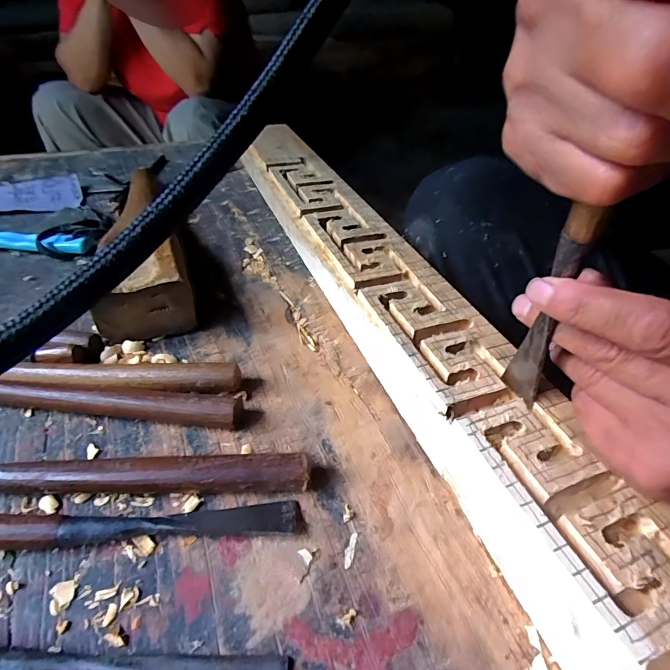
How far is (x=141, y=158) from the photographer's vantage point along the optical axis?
1.850 feet

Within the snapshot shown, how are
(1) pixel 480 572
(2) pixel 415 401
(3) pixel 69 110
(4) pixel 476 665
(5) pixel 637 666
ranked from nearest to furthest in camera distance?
1. (5) pixel 637 666
2. (4) pixel 476 665
3. (1) pixel 480 572
4. (2) pixel 415 401
5. (3) pixel 69 110

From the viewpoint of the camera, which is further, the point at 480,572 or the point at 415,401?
the point at 415,401

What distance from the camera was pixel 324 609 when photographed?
17.8cm

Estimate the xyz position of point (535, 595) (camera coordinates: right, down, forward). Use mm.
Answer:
(84, 110, 173)

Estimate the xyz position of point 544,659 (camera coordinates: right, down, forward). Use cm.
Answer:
(8.5, 13.1, 16.7)

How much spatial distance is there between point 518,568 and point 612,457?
0.065 m

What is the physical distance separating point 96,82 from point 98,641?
1113 millimetres

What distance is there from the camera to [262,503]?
0.211 metres

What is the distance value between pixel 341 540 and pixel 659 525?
141 millimetres

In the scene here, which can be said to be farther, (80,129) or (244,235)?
(80,129)

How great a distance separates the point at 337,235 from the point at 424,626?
28.6 centimetres

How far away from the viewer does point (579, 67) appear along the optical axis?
12.2 cm

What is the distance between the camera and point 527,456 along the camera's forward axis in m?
0.203

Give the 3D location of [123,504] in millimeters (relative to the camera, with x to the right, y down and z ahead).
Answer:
(-107, 86, 210)

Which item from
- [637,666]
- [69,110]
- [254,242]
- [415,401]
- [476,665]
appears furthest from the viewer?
[69,110]

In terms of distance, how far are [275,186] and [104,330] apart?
9.61 inches

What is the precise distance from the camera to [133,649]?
0.546ft

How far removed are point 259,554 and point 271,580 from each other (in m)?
0.013

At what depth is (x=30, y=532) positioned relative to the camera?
186mm

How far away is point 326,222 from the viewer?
0.381 metres

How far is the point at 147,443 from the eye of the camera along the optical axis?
236 mm

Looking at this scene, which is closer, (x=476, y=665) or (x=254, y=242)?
(x=476, y=665)
